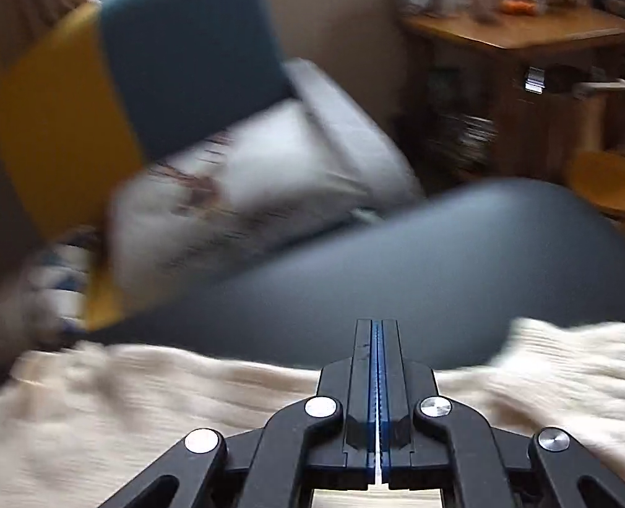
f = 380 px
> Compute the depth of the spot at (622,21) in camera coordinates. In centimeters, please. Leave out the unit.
59.3
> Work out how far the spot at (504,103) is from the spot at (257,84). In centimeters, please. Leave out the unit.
53.5
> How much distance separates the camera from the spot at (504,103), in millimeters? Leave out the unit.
682
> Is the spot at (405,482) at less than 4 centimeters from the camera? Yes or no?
No
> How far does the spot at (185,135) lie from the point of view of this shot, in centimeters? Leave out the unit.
77.8
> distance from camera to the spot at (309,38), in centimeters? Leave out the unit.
95.0
